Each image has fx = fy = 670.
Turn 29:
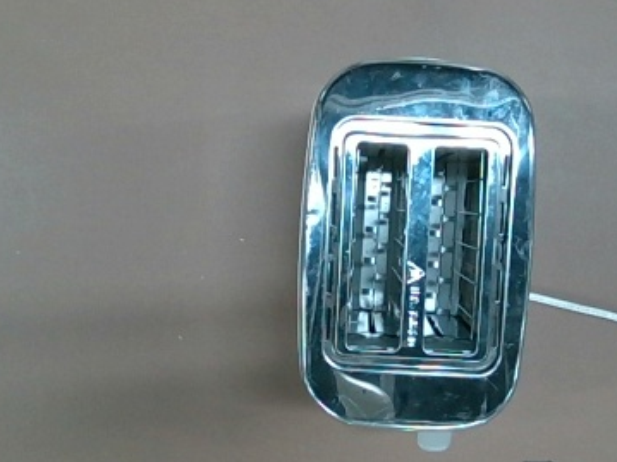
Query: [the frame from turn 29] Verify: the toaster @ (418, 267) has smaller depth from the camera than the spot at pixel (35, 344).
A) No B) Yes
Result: B
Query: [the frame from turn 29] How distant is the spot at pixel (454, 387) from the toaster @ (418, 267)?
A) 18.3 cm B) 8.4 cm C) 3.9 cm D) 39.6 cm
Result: B
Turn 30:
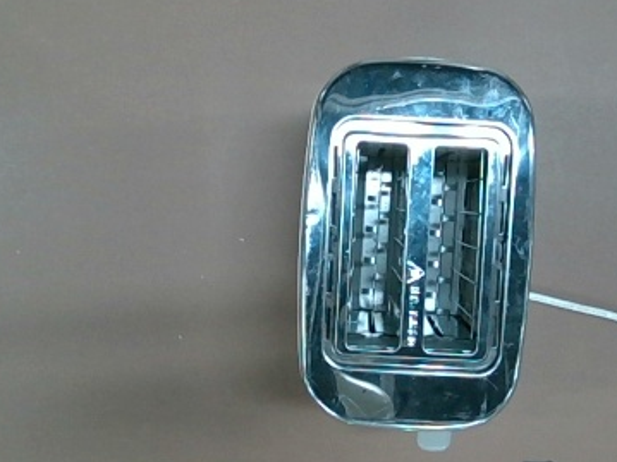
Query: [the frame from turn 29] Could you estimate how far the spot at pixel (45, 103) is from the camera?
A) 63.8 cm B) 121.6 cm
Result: A
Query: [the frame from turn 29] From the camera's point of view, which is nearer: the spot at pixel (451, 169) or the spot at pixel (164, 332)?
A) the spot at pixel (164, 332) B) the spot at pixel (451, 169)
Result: B
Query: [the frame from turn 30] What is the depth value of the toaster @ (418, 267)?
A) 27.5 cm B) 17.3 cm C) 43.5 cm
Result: C
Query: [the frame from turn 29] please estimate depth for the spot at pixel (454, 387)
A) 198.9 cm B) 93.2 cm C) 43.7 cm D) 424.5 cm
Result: C
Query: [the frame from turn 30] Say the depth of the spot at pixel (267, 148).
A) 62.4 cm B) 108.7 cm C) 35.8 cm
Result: A
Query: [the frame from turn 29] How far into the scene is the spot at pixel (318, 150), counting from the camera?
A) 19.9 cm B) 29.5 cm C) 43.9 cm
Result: C
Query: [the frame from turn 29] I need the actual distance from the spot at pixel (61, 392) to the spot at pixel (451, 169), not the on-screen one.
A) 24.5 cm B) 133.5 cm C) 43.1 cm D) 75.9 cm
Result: C
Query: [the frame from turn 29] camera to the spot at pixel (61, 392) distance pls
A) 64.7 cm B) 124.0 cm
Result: A
